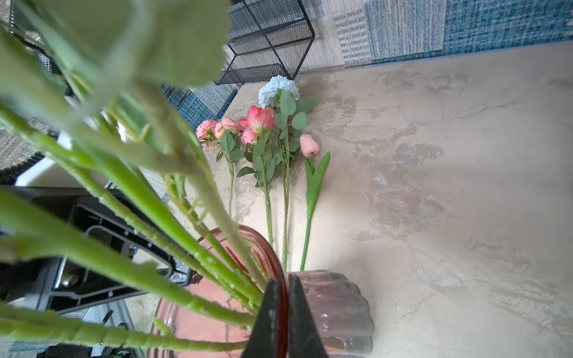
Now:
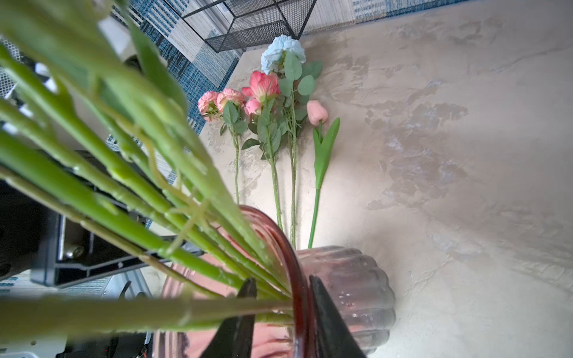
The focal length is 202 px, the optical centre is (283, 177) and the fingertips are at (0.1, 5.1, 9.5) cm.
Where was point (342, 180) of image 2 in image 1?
[332, 210]
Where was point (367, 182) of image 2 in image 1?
[355, 214]
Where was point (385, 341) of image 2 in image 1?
out of view
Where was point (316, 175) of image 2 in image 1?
[308, 205]
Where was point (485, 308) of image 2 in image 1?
[467, 342]
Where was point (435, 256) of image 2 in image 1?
[419, 288]
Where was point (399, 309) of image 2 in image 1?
[386, 342]
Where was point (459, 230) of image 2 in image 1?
[440, 263]
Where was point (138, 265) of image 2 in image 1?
[128, 294]
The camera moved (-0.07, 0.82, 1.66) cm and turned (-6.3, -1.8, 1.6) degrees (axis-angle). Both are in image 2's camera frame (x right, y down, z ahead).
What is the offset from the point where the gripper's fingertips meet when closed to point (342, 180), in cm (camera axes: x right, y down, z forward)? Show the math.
Match in image 1: (332, 210)
Lens distortion: small
Without the rotation = (332, 210) rotated by (6.3, 1.8, -1.6) degrees = (339, 186)
Disparity in y = 186 - 180 = 6 px, too small to triangulate
Estimated depth ≈ 32.4 cm
Right of the camera = (x - centre x) * depth / focal length = (342 - 283) * 32.4 / 202 = 9.5 cm
Down from the camera = (y - centre y) * depth / focal length = (180 - 177) * 32.4 / 202 = 0.5 cm
Offset = (right, down, depth) - fingertips = (9.5, 0.5, 32.4) - (0.1, 5.1, 9.5) = (9.4, -4.6, 22.9) cm
Would the fingertips close on that exact spot? no
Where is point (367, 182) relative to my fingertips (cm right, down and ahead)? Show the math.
Match in image 1: (355, 214)
Lens distortion: small
Without the rotation = (355, 214) rotated by (6.3, 1.8, -1.6) degrees = (362, 190)
Disparity in y = 190 - 182 = 8 px, too small to triangulate
Estimated depth ≈ 30.0 cm
Right of the camera = (x - centre x) * depth / focal length = (367 - 283) * 30.0 / 202 = 12.5 cm
Down from the camera = (y - centre y) * depth / focal length = (182 - 177) * 30.0 / 202 = 0.7 cm
Offset = (right, down, depth) - fingertips = (12.5, 0.7, 30.0) - (0.1, 5.1, 9.5) = (12.4, -4.4, 20.5) cm
Would the fingertips close on that exact spot? no
